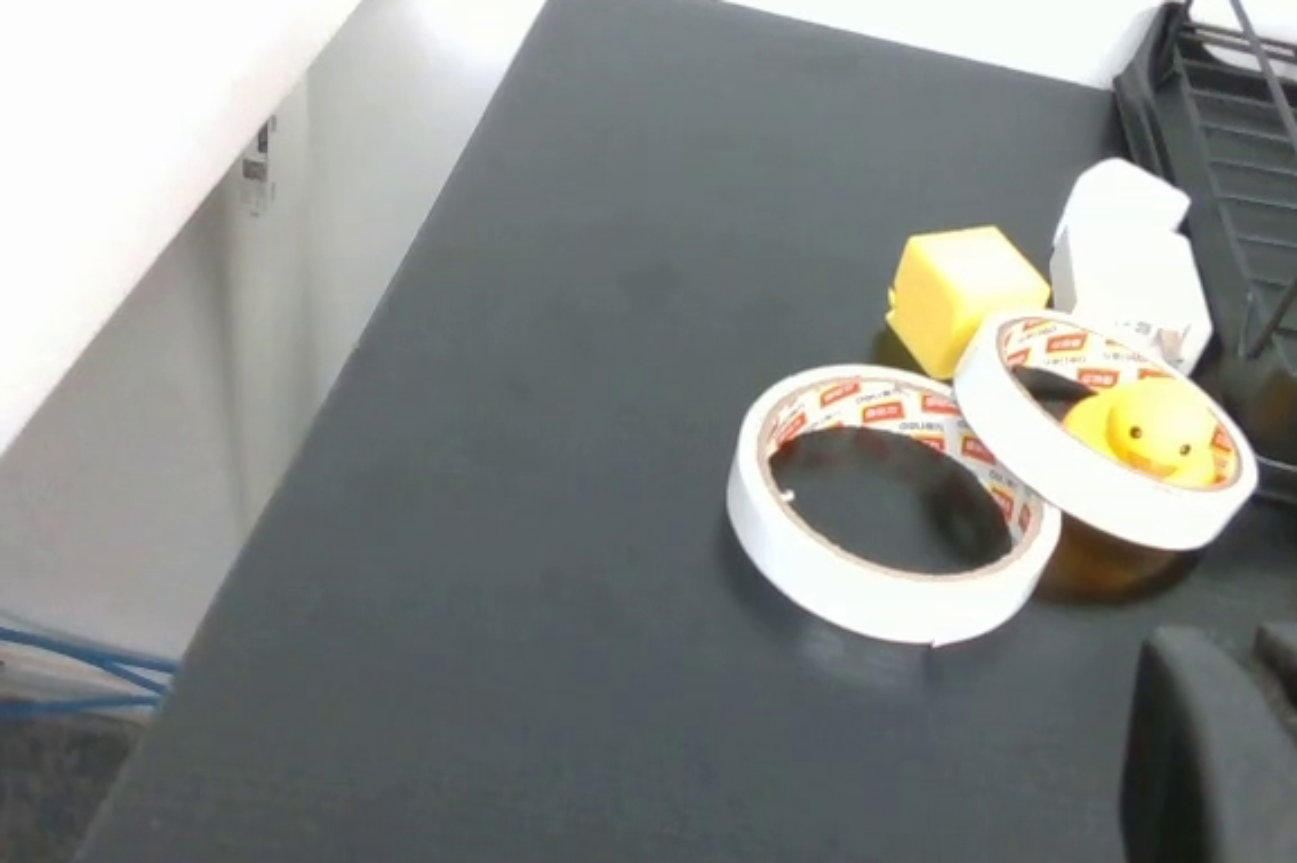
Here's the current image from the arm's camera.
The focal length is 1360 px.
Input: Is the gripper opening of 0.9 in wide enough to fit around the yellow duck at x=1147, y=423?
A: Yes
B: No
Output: B: No
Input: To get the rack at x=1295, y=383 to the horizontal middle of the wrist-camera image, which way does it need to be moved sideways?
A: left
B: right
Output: A: left
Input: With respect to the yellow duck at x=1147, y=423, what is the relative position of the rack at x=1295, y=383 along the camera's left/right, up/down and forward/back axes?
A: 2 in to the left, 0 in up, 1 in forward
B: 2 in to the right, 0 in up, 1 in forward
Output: B: 2 in to the right, 0 in up, 1 in forward
